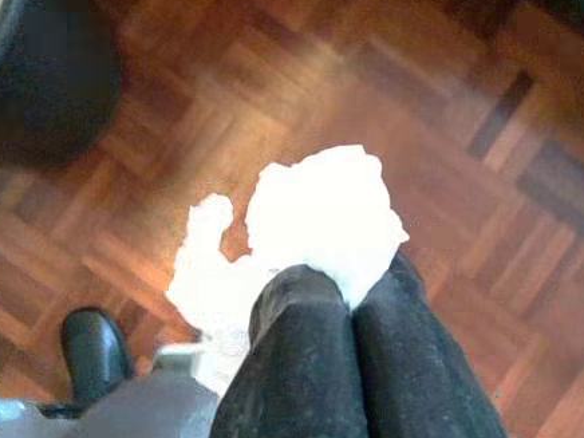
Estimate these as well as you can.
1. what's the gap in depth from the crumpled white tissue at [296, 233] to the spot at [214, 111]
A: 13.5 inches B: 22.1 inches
B: 22.1 inches
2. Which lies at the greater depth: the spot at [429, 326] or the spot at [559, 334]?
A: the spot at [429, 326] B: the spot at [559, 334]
B: the spot at [559, 334]
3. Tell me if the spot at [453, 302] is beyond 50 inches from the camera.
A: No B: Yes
A: No
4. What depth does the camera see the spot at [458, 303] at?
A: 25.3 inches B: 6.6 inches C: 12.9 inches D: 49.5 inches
A: 25.3 inches
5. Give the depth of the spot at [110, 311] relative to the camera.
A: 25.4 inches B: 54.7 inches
A: 25.4 inches
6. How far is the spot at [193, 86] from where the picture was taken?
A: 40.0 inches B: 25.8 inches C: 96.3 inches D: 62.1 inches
B: 25.8 inches
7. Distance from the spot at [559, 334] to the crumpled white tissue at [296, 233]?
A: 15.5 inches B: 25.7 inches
B: 25.7 inches
